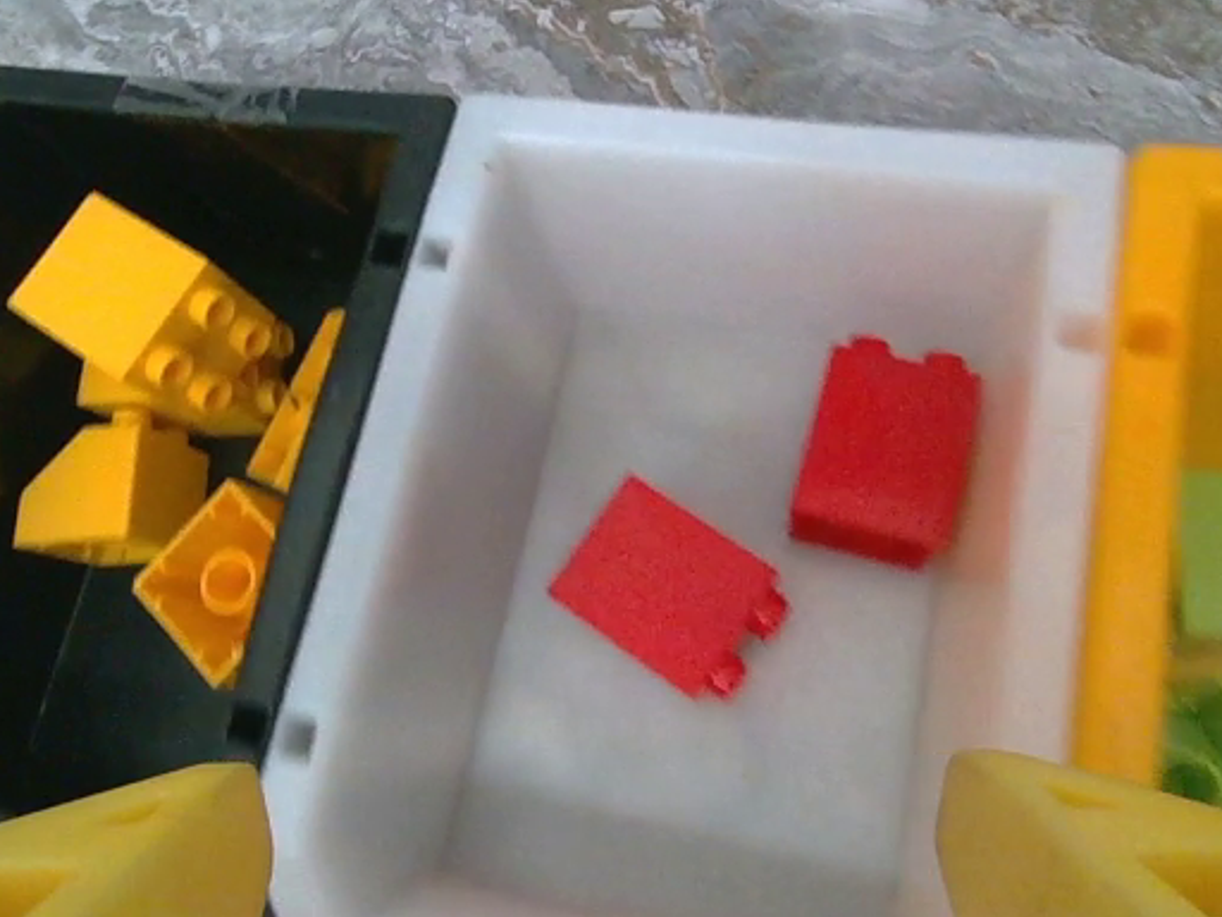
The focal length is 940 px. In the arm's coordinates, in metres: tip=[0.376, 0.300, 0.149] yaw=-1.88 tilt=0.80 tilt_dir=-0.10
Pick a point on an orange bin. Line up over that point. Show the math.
Orange bin: at (1137, 476)
Going straight down, the gripper lands at: (723, 784)
Gap right in the image ≈ 0.071 m
Gap up in the image ≈ 0.043 m
Image right, in the arm's axes = (cos(yaw), sin(yaw)) = (cos(-1.88), sin(-1.88)) = (-0.304, -0.953)
Image up, in the arm's axes = (-sin(yaw), cos(yaw)) = (0.953, -0.304)
Move = gap right × image right + gap up × image up = 0.071 × (-0.304, -0.953) + 0.043 × (0.953, -0.304) = (0.019, -0.081) m
Goal = tip + move = (0.376, 0.300) + (0.019, -0.081) = (0.395, 0.219) m
Distance to move = √(0.019² + (-0.081)²) = 0.083 m
Already lined up (within 0.02 m)? 0.083 ≥ 0.02, so no
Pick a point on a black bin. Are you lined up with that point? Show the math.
Black bin: at (187, 96)
Going straight down, the gripper lands at: (723, 784)
Gap right in the image ≈ -0.096 m
Gap up in the image ≈ 0.139 m
Image right, in the arm's axes = (cos(yaw), sin(yaw)) = (cos(-1.88), sin(-1.88)) = (-0.304, -0.953)
Image up, in the arm's axes = (-sin(yaw), cos(yaw)) = (0.953, -0.304)
Move = gap right × image right + gap up × image up = -0.096 × (-0.304, -0.953) + 0.139 × (0.953, -0.304) = (0.162, 0.049) m
Goal = tip + move = (0.376, 0.300) + (0.162, 0.049) = (0.538, 0.349) m
Distance to move = √(0.162² + 0.049²) = 0.169 m
Lined up (within 0.02 m)? 0.169 ≥ 0.02, so no
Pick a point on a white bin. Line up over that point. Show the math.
White bin: at (781, 142)
Going straight down, the gripper lands at: (723, 784)
Gap right in the image ≈ 0.025 m
Gap up in the image ≈ 0.109 m
Image right, in the arm's axes = (cos(yaw), sin(yaw)) = (cos(-1.88), sin(-1.88)) = (-0.304, -0.953)
Image up, in the arm's axes = (-sin(yaw), cos(yaw)) = (0.953, -0.304)
Move = gap right × image right + gap up × image up = 0.025 × (-0.304, -0.953) + 0.109 × (0.953, -0.304) = (0.096, -0.057) m
Goal = tip + move = (0.376, 0.300) + (0.096, -0.057) = (0.472, 0.243) m
Distance to move = √(0.096² + (-0.057)²) = 0.112 m
Already lined up (within 0.02 m)? 0.112 ≥ 0.02, so no
